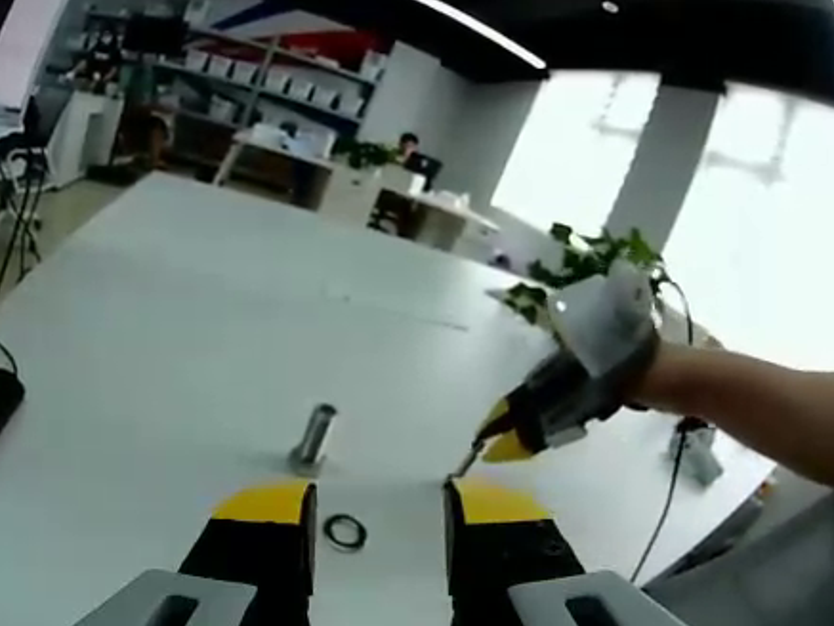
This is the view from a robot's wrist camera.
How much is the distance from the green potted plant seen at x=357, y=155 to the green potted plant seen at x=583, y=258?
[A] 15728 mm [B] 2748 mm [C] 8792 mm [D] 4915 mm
[B] 2748 mm
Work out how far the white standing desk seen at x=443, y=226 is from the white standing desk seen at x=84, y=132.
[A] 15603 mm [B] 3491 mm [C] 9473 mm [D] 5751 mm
[B] 3491 mm
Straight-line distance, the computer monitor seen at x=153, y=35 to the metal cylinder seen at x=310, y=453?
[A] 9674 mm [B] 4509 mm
[B] 4509 mm
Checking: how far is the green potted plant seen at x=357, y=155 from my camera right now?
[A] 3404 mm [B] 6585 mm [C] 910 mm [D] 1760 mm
[A] 3404 mm
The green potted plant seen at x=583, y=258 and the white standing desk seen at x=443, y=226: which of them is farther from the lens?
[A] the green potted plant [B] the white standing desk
[B] the white standing desk
